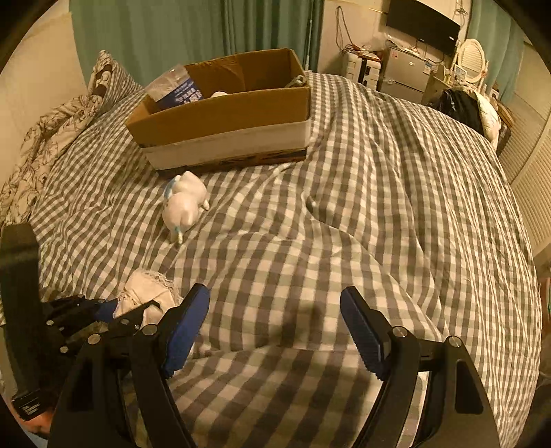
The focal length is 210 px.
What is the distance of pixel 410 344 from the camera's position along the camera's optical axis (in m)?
0.06

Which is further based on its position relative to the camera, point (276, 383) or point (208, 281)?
point (208, 281)

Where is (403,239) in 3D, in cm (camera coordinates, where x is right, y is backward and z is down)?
(14.0, -20.2, 0.9)

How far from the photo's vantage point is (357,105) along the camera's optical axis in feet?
1.21

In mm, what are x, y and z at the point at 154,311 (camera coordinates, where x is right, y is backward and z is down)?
(-103, -152, 68)

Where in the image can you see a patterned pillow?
(51, 128)

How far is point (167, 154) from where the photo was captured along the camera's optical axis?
0.771 feet

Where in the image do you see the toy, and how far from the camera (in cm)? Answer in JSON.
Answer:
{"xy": [184, 206], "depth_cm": 19.9}

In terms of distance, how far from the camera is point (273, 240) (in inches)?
7.59

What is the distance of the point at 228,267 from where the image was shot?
7.04 inches

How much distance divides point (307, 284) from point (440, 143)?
41.3 centimetres

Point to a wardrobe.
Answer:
(530,164)

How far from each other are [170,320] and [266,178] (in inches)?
8.23

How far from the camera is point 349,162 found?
10.07 inches

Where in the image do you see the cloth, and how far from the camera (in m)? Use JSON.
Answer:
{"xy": [148, 290], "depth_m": 0.168}

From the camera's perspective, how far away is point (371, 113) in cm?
36.3

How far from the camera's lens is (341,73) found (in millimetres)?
1379

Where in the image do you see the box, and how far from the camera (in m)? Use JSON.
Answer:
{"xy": [224, 117], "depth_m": 0.201}

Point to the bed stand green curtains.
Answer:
(193,31)

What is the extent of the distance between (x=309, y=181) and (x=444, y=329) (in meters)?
0.24

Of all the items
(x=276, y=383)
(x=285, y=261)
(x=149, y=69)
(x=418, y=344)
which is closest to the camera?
(x=418, y=344)

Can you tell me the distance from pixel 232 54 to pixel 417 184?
221.5cm

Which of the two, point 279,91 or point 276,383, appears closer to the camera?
point 276,383
